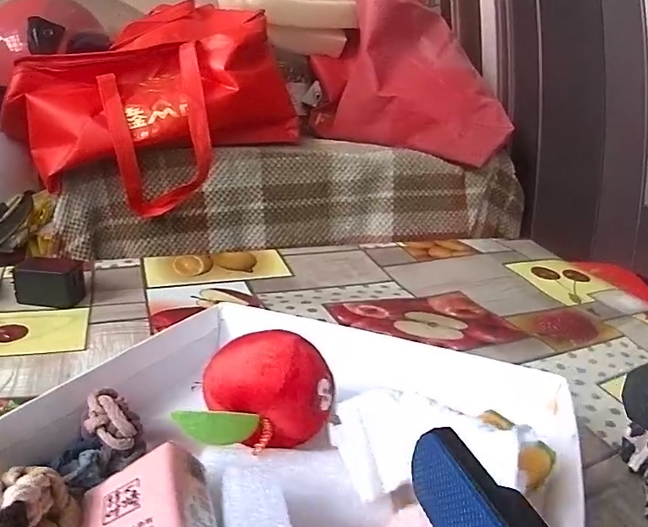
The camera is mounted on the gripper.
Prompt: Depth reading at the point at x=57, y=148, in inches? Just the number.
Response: 24.0

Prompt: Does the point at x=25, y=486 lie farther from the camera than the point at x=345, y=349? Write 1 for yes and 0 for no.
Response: 0

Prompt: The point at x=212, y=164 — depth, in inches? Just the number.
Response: 27.5

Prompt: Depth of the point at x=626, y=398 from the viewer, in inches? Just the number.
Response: 5.8

